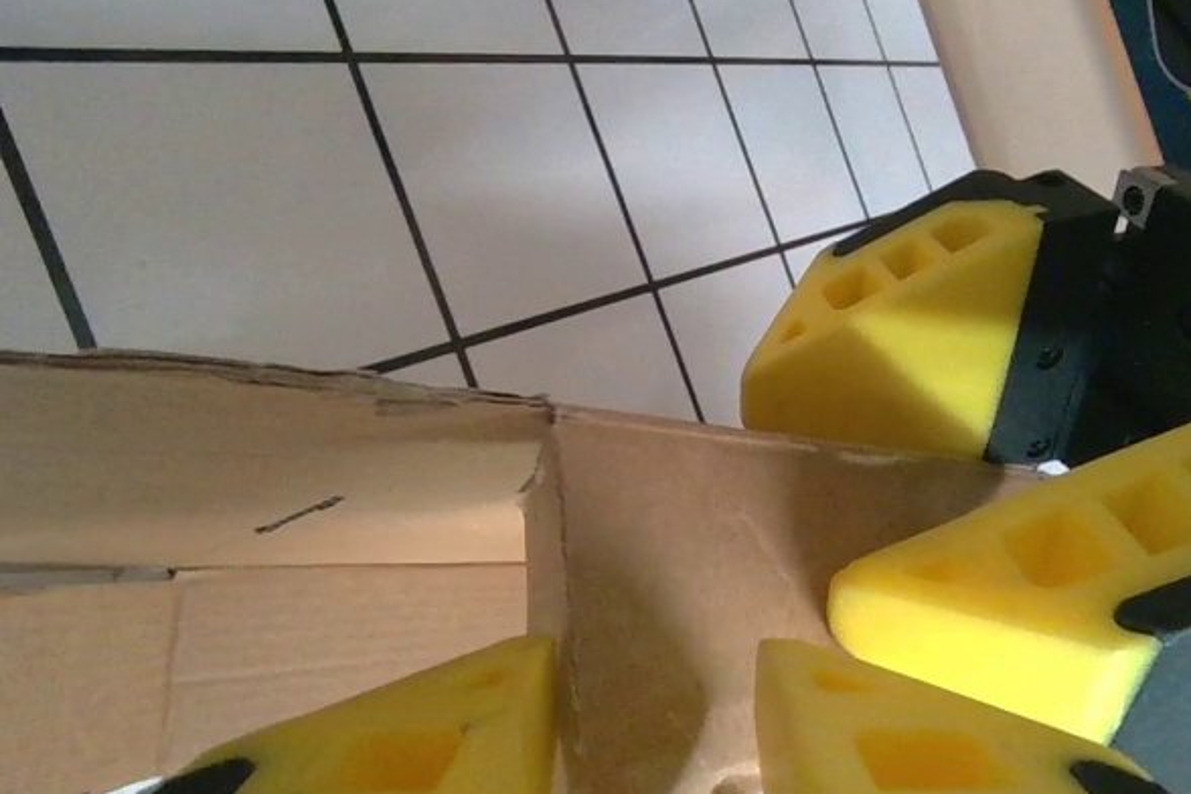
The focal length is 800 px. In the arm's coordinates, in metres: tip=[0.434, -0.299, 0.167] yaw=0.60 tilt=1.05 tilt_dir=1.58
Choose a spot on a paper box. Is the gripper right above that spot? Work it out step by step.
Paper box: at (669, 541)
Going straight down, the gripper lands at: (640, 674)
Gap right in the picture ≈ 0.005 m
Gap up in the picture ≈ 0.016 m
Picture right, in the arm's axes = (cos(yaw), sin(yaw)) = (cos(0.60), sin(0.60)) = (0.825, 0.565)
Picture up, in the arm's axes = (-sin(yaw), cos(yaw)) = (-0.565, 0.825)
Move = gap right × picture right + gap up × picture up = 0.005 × (0.825, 0.565) + 0.016 × (-0.565, 0.825) = (-0.005, 0.016) m
Target = tip + move = (0.434, -0.299) + (-0.005, 0.016) = (0.429, -0.283) m
Length of the move = √((-0.005)² + 0.016²) = 0.017 m
Lined up (within 0.02 m)? 0.017 < 0.02, so yes
